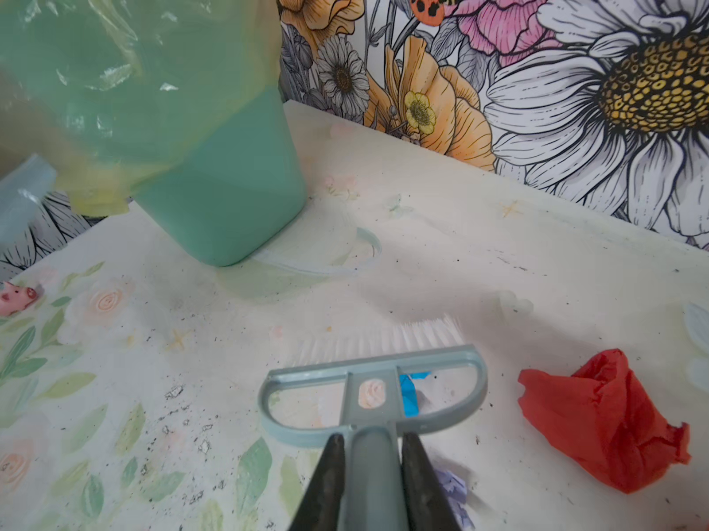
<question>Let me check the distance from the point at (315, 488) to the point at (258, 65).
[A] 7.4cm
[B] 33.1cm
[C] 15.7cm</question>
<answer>[B]</answer>
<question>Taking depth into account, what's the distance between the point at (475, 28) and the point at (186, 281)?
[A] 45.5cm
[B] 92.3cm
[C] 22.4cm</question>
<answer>[A]</answer>
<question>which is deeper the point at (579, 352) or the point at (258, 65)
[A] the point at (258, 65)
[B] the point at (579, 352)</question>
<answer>[A]</answer>
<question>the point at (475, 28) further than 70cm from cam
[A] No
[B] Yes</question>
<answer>[A]</answer>
